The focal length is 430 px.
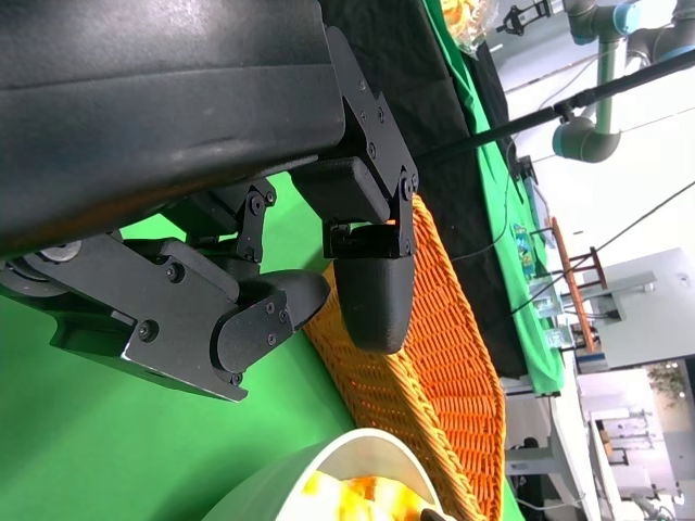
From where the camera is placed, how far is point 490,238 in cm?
92.7

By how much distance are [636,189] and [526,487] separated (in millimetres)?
1466

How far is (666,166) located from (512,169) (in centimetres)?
127.2

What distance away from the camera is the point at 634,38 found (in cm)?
149.4

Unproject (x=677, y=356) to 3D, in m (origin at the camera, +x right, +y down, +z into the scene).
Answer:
(0.949, 0.281, 1.244)

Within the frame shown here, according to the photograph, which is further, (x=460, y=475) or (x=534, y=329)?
(x=534, y=329)

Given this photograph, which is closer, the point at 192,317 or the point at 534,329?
the point at 192,317

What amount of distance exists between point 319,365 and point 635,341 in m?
1.38

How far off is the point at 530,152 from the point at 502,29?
2.711 ft

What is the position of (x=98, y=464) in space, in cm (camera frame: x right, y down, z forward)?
(-11.4, 9.0, 18.7)

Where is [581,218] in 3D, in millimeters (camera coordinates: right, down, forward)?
(1143, -216, 2150)

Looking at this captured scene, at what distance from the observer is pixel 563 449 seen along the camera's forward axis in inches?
47.03

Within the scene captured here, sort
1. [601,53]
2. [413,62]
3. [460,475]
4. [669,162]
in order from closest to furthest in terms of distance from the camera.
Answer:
[460,475] < [413,62] < [601,53] < [669,162]

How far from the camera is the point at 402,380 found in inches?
11.14

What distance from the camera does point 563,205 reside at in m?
2.16

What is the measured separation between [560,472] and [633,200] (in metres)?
1.42

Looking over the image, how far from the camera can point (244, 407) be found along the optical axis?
0.886ft

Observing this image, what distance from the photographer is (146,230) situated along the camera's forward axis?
0.24m

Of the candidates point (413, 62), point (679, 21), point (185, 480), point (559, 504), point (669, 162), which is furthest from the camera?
point (669, 162)

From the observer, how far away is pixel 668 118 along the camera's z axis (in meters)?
1.87

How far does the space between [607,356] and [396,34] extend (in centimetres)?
118.9

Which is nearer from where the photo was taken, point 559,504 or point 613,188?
point 559,504

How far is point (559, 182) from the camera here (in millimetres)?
2122
